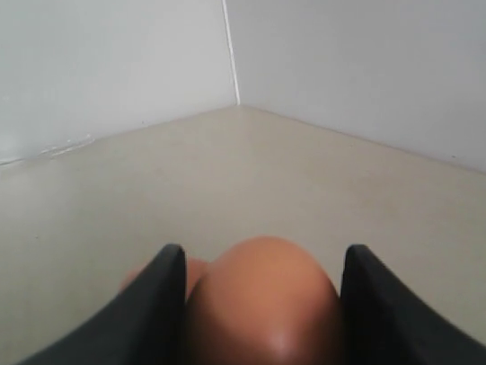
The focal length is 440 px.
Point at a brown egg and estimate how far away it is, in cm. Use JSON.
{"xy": [265, 325], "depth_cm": 9.2}
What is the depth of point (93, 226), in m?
0.360
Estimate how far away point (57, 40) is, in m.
0.557
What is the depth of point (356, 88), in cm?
45.8
